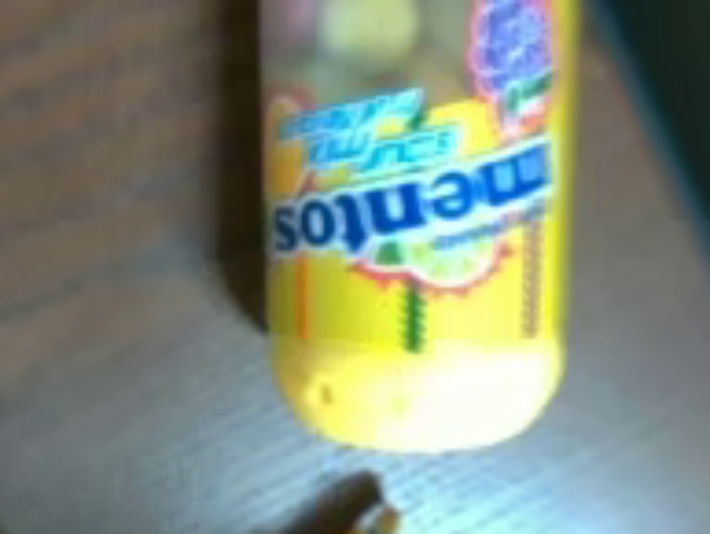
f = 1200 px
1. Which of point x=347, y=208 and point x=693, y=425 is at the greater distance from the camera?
point x=693, y=425
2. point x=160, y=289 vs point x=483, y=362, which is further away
point x=160, y=289
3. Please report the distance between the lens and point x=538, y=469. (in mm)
283
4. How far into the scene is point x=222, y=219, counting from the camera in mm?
257
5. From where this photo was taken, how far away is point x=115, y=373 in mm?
257
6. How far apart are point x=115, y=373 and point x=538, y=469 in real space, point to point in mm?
102
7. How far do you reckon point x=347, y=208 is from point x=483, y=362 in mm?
37
